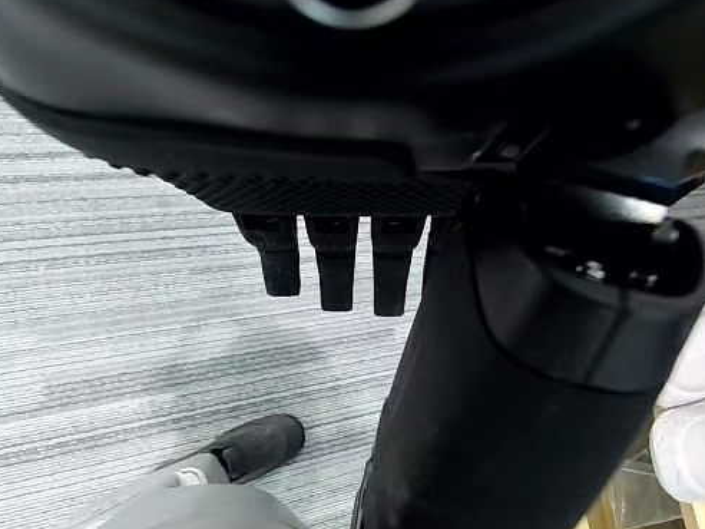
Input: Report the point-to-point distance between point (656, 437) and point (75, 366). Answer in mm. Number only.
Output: 597
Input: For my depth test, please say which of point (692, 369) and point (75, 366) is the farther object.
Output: point (75, 366)
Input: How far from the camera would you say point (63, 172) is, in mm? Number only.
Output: 551
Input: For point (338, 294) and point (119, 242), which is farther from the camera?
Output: point (119, 242)
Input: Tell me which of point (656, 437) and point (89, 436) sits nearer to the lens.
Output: point (656, 437)
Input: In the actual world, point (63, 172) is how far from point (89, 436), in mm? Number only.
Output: 313
